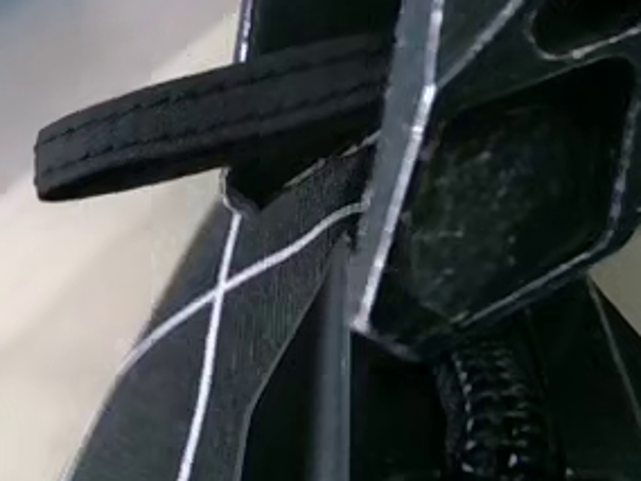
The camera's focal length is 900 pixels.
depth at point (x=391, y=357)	7 cm
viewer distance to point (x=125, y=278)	22 cm
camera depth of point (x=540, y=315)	7 cm
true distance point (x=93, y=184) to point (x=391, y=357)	5 cm
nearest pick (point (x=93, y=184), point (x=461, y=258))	point (x=461, y=258)
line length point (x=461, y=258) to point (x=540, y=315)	1 cm
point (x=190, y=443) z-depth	8 cm
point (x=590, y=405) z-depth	6 cm
